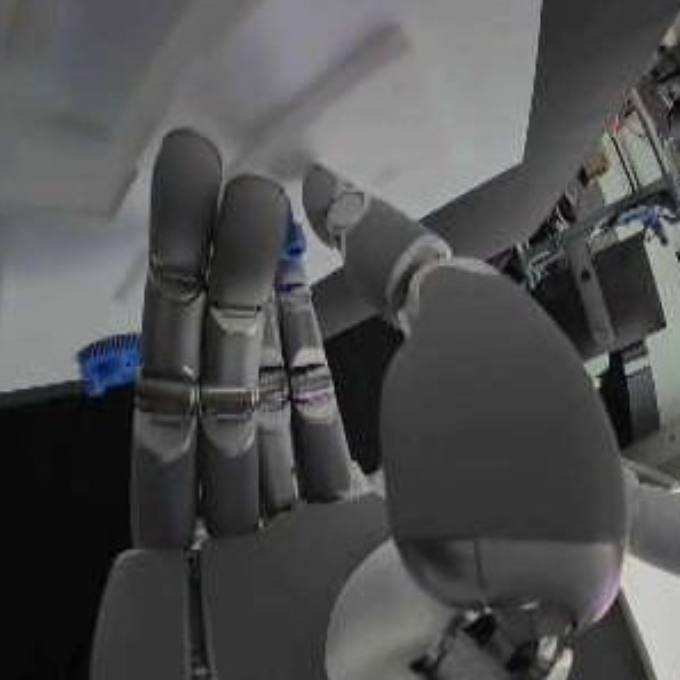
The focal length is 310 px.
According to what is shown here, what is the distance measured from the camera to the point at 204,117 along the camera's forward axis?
78 mm

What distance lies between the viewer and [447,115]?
0.390 feet

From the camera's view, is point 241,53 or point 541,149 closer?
point 241,53

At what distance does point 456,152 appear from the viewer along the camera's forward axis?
0.502ft

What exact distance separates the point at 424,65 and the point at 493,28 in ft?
0.09

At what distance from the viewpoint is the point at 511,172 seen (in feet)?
0.70

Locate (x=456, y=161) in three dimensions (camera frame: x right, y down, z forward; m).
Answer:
(0.069, -0.085, 0.163)

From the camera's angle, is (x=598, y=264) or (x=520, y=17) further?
(x=598, y=264)

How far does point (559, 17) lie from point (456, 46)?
53 millimetres

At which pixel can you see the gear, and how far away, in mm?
(106, 360), 212 mm

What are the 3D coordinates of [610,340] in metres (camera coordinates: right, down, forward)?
(0.995, 0.014, 0.876)

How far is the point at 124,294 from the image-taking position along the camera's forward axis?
0.15m

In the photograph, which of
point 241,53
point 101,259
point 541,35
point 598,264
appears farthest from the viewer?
point 598,264

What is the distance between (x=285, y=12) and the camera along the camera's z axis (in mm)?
58

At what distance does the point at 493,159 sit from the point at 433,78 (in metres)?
0.11

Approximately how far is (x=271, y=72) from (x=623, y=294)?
1293mm

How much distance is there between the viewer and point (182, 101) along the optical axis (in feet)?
0.23

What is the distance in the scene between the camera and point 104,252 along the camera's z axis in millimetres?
113
